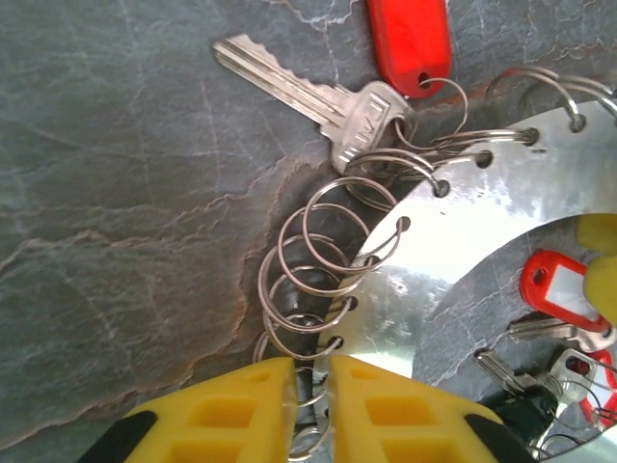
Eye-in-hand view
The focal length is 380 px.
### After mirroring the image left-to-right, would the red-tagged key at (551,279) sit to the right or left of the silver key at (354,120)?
Left.

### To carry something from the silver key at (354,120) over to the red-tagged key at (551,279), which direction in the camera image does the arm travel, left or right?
Right.

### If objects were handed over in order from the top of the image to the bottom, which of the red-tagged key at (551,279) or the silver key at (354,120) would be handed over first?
The silver key.

